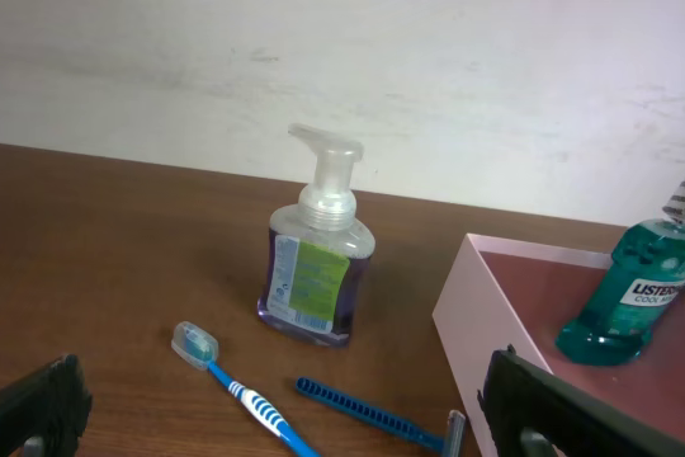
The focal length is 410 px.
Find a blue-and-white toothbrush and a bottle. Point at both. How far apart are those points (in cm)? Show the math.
Blue-and-white toothbrush: pixel (193, 342), depth ≈ 30.1 cm
Bottle: pixel (322, 243), depth ≈ 29.1 cm
Gap in the image plane ≈ 11.9 cm
Depth gap = 30.1 − 29.1 = 1.0 cm
Distance = √(gap in the image plane² + depth gap²) = √(11.9² + 1.0²) = 11.9 cm
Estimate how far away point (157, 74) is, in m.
0.558
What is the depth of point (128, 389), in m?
0.280
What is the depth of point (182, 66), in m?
0.552
